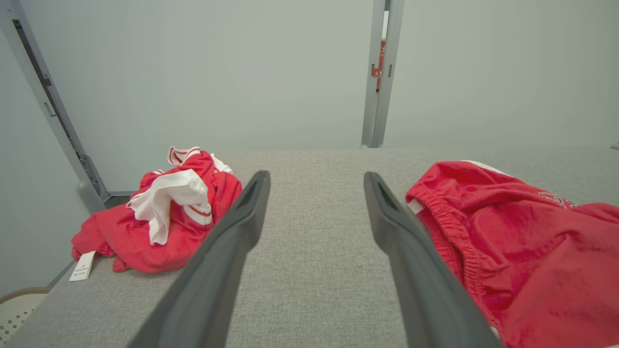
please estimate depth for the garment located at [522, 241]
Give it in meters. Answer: about 0.24 m
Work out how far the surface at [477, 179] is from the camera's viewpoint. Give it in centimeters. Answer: about 32 cm
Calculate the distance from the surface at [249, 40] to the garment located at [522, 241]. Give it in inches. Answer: about 28 in
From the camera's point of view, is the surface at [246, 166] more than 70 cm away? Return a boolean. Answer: false
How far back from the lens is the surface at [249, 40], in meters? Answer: about 0.65 m
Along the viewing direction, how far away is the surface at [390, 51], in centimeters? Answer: about 67 cm
